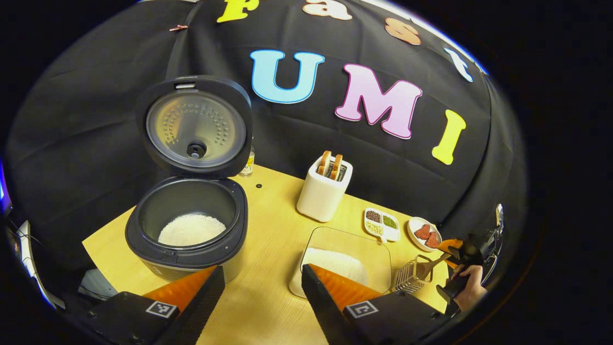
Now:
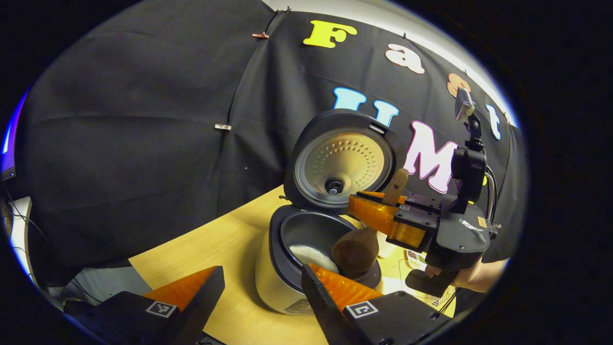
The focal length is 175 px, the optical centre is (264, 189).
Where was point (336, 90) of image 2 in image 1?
[252, 54]
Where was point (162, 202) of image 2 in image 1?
[123, 195]
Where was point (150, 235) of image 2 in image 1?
hidden
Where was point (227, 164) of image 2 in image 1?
hidden
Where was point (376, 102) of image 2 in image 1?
[296, 55]
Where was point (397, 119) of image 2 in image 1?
[325, 65]
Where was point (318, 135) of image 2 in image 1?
[147, 115]
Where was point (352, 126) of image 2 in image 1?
[164, 96]
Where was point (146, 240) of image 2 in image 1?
hidden
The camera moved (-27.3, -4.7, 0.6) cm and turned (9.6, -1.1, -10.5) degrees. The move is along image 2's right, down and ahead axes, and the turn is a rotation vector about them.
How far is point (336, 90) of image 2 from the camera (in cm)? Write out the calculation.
Same point in image 1: (252, 54)
Lens distortion: too large to triangulate
Depth ≈ 68.1 cm
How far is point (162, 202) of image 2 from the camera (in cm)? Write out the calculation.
Same point in image 1: (123, 195)
Lens distortion: too large to triangulate
Depth ≈ 72.4 cm
